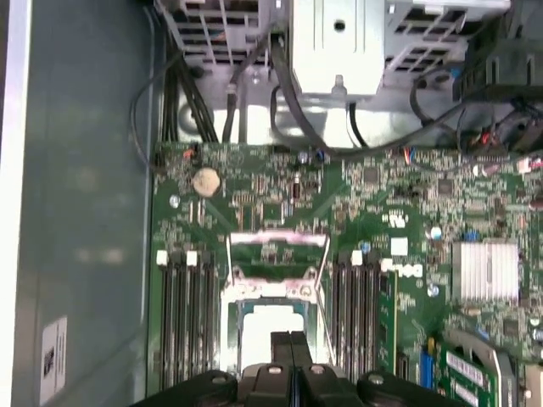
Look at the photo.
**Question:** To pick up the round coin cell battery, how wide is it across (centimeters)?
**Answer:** 2.0 centimetres

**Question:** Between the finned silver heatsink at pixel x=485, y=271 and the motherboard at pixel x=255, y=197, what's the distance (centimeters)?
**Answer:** 17.8 centimetres

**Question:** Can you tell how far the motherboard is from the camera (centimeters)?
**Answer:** 25.1 centimetres

